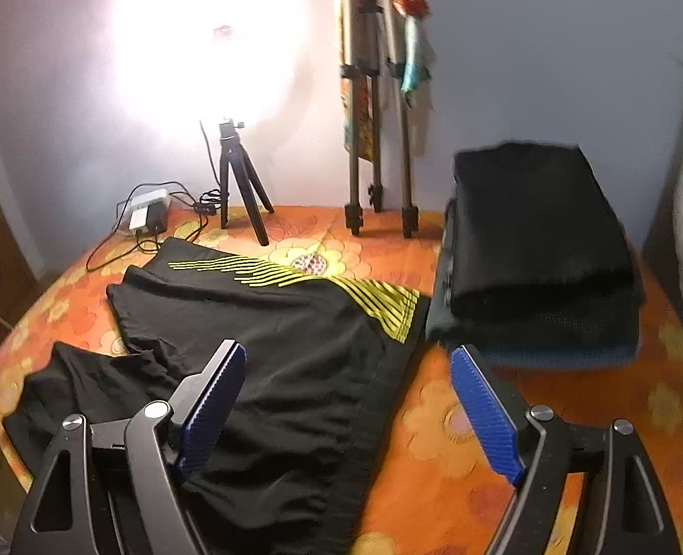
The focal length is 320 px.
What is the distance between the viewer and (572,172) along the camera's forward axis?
28.7cm

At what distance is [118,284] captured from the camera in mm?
449

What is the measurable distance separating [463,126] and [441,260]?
0.24 m

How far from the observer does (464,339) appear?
0.902 feet

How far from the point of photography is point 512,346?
10.27 inches

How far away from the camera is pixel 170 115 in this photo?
1.743ft

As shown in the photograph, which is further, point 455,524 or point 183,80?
point 183,80

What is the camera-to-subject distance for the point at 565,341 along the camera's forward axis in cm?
23.9

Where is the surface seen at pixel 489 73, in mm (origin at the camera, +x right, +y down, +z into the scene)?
(224, -307, 371)

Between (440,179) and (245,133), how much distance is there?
36.4 cm

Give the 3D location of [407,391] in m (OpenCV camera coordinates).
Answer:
(0.061, 0.107, 0.280)

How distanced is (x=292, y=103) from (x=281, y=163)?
11.7 centimetres

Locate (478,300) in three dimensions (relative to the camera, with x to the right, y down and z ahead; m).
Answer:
(0.112, 0.019, 0.242)

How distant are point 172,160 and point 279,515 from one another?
27.00 inches

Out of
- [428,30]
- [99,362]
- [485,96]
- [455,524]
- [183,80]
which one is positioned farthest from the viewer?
[183,80]

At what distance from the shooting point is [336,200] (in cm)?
57.7

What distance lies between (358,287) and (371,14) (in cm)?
35.8

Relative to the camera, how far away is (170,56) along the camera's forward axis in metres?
0.45

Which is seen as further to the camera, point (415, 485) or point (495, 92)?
point (495, 92)

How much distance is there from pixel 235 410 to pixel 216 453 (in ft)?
0.14

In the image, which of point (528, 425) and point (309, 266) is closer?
point (528, 425)

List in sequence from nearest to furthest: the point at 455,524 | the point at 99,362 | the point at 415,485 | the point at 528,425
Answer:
the point at 528,425, the point at 455,524, the point at 415,485, the point at 99,362

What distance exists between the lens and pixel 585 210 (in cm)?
24.1
